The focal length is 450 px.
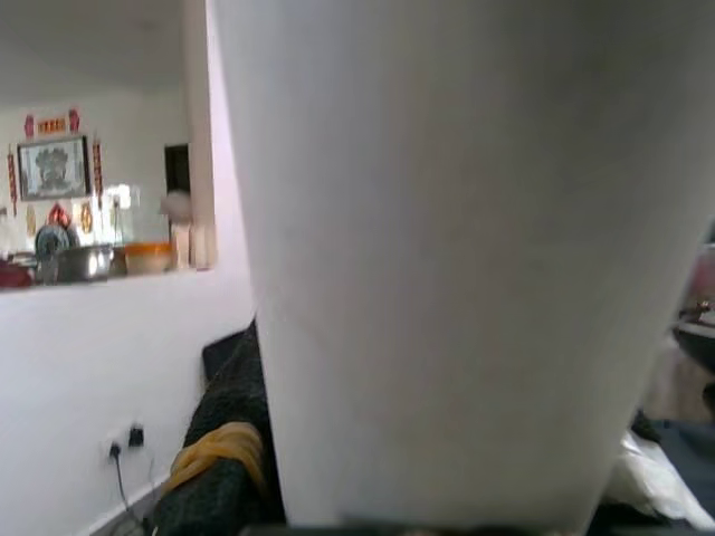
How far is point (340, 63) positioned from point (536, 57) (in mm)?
19

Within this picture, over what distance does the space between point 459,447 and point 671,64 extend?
49 millimetres

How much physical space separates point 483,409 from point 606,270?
2.2cm

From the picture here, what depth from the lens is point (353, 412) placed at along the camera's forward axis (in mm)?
60

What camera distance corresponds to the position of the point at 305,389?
0.06m

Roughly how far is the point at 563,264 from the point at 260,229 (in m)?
0.04

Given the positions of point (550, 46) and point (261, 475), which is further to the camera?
point (261, 475)

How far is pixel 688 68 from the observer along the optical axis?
4.4 cm

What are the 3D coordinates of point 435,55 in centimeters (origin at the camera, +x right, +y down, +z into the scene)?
(0.7, -2.0, 4.3)

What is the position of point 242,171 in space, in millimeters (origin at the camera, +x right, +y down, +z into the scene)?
(-15, -12, 58)

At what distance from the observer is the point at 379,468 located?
0.06m

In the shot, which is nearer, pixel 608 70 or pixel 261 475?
pixel 608 70

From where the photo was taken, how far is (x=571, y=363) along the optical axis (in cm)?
5.4

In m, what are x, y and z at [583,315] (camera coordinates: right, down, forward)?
(0.025, 0.006, 0.050)

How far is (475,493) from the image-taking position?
0.200 feet

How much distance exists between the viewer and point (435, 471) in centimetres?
6.1

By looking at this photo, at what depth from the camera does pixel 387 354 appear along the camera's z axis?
0.06 m

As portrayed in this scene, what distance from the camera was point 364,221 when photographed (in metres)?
0.05

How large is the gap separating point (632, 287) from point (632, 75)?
0.074ft

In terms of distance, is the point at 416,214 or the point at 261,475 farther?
the point at 261,475
